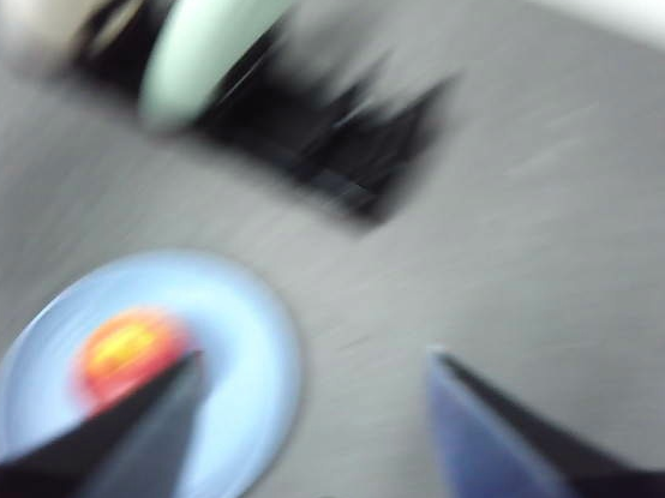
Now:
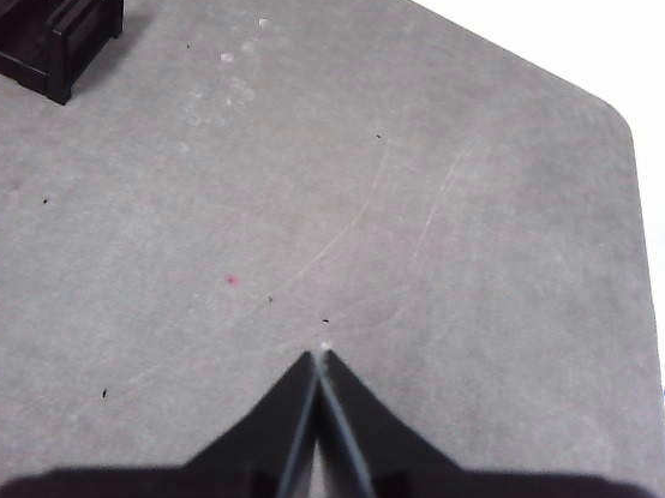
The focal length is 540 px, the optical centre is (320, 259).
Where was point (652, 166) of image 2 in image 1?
out of view
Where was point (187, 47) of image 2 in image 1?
[493, 151]
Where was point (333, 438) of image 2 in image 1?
on the gripper
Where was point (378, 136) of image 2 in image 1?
out of view
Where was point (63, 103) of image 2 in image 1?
[376, 226]
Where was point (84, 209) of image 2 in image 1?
[400, 343]
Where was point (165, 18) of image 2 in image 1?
[468, 121]
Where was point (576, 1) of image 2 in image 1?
out of view
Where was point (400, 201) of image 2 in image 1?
out of view
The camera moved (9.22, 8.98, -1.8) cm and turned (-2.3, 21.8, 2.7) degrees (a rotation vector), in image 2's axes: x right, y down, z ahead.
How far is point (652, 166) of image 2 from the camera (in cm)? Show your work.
Same point in image 1: out of view, so can't triangulate
Depth by eye ≈ 86.5 cm
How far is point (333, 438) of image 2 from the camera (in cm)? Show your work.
Same point in image 1: it moves with the camera, so can't triangulate
Depth by eye ≈ 10.2 cm
